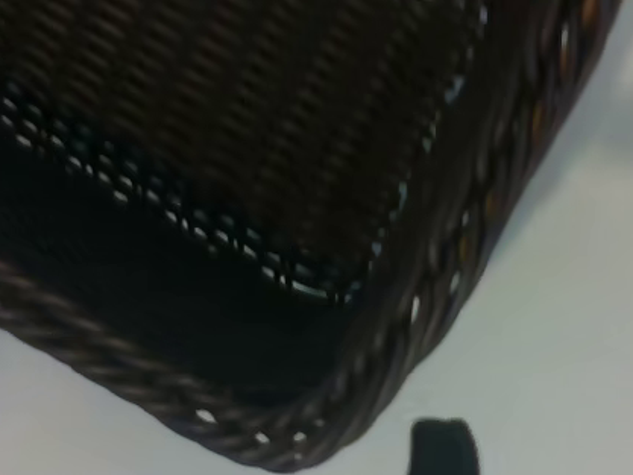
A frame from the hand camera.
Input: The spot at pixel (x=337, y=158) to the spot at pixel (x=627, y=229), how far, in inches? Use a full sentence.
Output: The 3D distance between the spot at pixel (x=337, y=158) and the spot at pixel (x=627, y=229) comes to 5 inches.
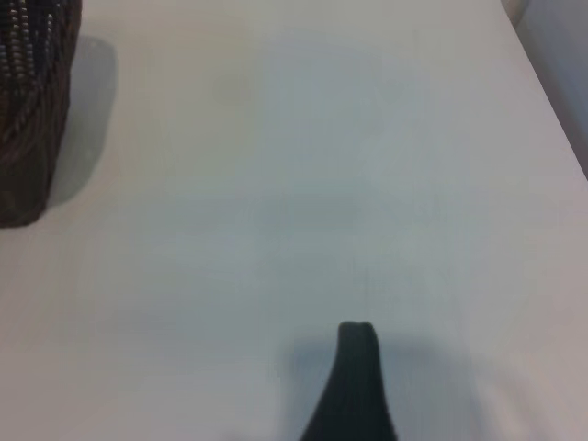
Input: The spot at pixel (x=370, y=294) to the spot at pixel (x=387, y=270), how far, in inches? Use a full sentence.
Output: The 3D distance between the spot at pixel (x=370, y=294) and the spot at pixel (x=387, y=270) comes to 1 inch.
